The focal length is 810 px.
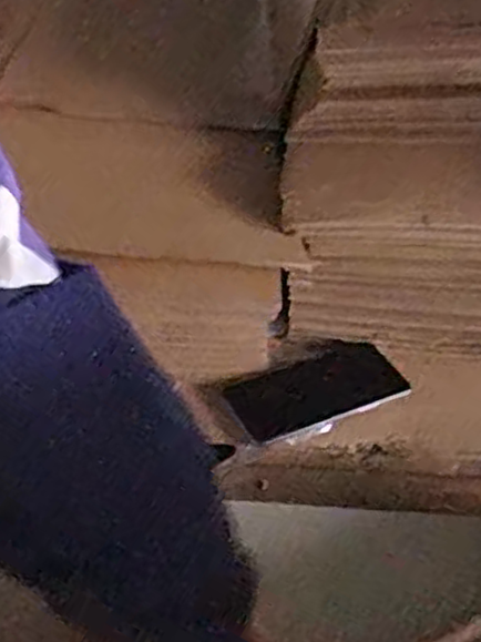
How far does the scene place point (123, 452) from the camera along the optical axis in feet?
1.20

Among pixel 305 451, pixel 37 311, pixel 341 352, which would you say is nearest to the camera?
pixel 37 311

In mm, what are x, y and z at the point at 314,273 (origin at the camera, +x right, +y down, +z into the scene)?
(73, -47, 829)

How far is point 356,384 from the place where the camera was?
778 mm

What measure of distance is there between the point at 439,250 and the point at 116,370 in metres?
0.53

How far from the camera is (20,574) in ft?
1.15

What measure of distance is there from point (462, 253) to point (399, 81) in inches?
8.02

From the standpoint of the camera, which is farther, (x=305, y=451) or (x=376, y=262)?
(x=376, y=262)

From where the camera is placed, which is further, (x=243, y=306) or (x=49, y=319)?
(x=243, y=306)

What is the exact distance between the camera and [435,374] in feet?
2.71

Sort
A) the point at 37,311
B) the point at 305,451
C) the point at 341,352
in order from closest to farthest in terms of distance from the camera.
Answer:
the point at 37,311, the point at 305,451, the point at 341,352

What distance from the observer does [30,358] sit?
34.7 centimetres

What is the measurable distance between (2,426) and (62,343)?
0.04 meters

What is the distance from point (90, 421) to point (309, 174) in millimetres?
528

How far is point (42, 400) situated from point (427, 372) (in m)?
0.55

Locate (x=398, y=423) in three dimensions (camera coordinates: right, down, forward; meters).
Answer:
(0.146, 0.095, 0.761)

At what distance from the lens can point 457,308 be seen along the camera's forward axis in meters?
0.83

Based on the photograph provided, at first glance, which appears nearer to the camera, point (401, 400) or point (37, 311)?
point (37, 311)

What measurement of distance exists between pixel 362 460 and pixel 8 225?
0.51 metres

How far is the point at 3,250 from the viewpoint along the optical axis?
11.66 inches

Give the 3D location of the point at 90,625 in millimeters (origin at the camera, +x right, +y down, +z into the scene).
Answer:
(-68, 139, 359)

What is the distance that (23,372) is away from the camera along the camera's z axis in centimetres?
34.7

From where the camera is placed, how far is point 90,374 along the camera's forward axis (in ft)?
1.17
